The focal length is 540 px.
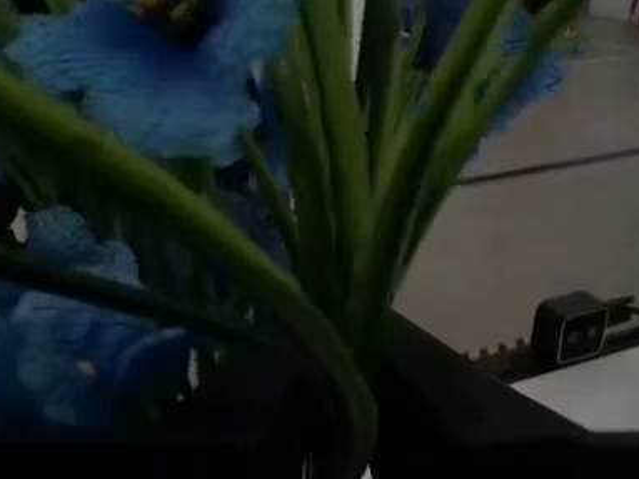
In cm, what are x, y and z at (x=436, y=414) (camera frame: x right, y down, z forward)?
(1.3, 2.0, 6.4)

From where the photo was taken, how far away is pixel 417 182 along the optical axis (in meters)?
0.080

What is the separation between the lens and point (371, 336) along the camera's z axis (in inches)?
3.33

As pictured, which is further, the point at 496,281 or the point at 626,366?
the point at 496,281

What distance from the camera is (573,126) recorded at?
10.783 feet

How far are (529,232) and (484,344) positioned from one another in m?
0.748

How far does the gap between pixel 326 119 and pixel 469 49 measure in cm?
2.2

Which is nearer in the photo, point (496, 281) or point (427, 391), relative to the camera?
point (427, 391)

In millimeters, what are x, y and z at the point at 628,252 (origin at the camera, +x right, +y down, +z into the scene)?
(1158, 49, 2121)

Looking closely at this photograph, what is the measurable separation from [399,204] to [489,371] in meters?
0.390

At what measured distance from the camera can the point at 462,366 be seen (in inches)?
2.98

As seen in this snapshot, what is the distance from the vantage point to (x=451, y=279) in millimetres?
1980

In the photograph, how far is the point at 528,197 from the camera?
2.510m

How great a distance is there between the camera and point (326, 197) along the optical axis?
8.2cm

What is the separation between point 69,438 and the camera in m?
0.034

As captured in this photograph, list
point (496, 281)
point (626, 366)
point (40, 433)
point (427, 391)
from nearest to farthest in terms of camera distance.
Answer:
point (40, 433)
point (427, 391)
point (626, 366)
point (496, 281)

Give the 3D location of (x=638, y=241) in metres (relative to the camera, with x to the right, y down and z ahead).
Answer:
(1.235, 0.005, 2.191)

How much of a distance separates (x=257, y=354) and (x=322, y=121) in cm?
3.5

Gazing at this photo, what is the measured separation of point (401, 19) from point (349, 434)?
0.065 m

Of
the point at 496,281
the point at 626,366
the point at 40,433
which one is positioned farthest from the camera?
the point at 496,281

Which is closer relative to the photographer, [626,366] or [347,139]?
[347,139]

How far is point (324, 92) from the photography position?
3.14 inches
